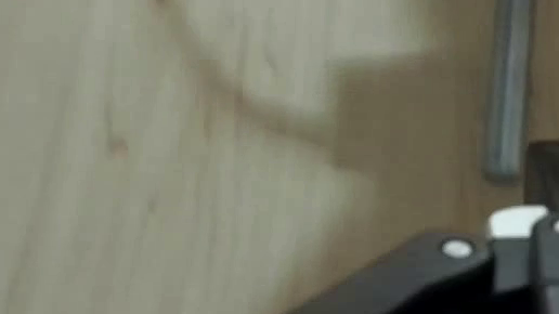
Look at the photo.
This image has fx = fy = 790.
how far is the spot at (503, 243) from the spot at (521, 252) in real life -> Estimated: 0.5 centimetres.
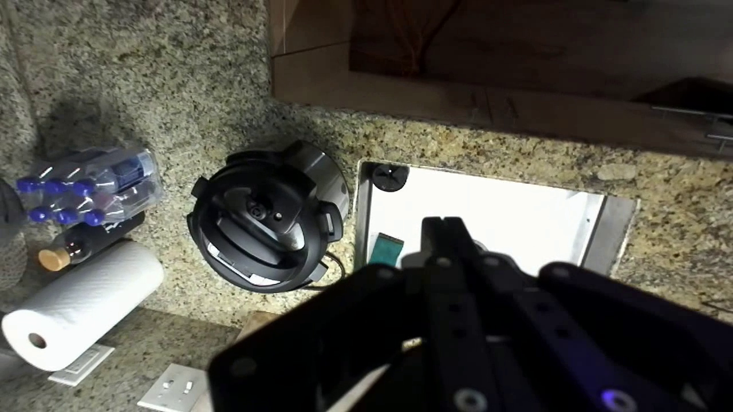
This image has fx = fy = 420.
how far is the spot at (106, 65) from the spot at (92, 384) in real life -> Estimated: 69.6 centimetres.
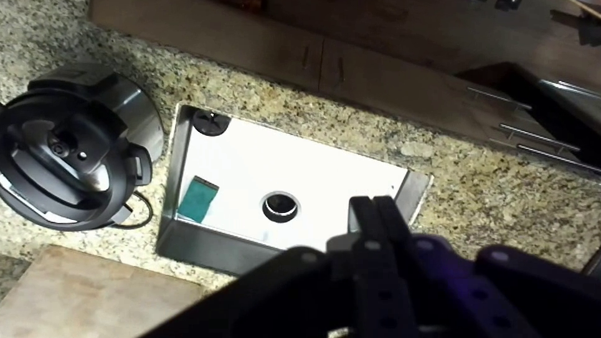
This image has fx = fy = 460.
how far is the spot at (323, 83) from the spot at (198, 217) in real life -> Estimated: 45.0 centimetres.
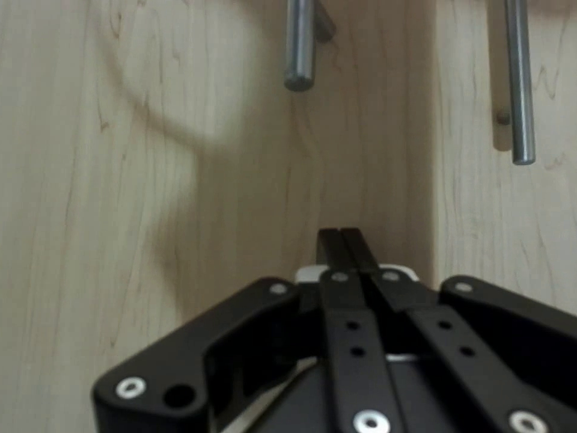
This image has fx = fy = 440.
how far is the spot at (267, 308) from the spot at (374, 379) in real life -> Estimated: 3.8 centimetres.
